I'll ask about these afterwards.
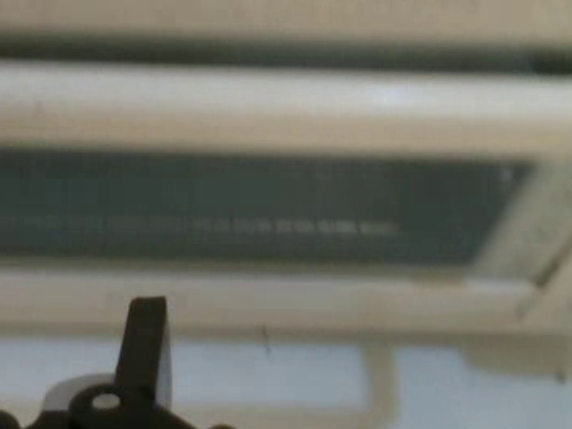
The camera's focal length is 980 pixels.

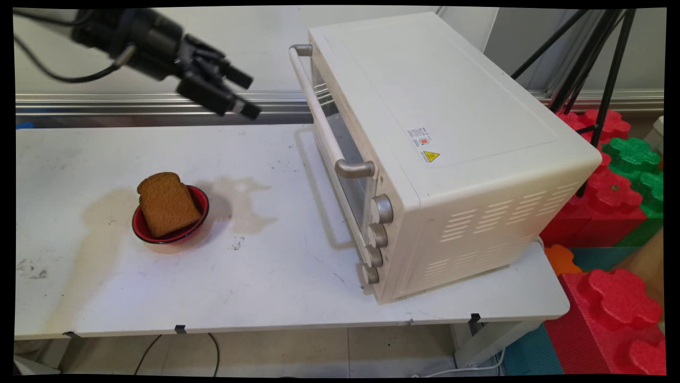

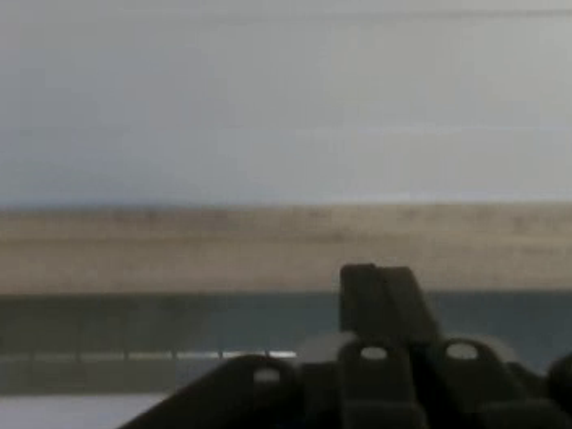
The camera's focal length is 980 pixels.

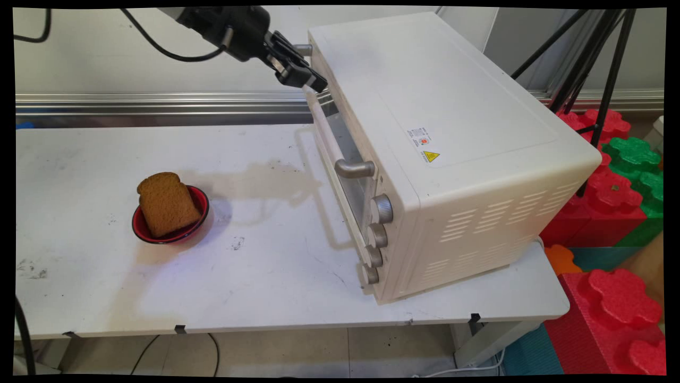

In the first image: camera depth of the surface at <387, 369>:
55 cm
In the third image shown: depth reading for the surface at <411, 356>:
14 cm
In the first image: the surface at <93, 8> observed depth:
32 cm
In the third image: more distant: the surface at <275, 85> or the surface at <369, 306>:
the surface at <275, 85>
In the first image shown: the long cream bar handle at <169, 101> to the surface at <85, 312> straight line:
22 cm
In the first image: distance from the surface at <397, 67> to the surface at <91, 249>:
18 cm
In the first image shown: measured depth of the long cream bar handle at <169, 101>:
31 cm
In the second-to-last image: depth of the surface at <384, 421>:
12 cm
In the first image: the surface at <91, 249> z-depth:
45 cm
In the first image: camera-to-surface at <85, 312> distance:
50 cm
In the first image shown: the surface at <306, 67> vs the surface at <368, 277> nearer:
the surface at <306, 67>
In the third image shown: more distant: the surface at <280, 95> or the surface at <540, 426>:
the surface at <280, 95>
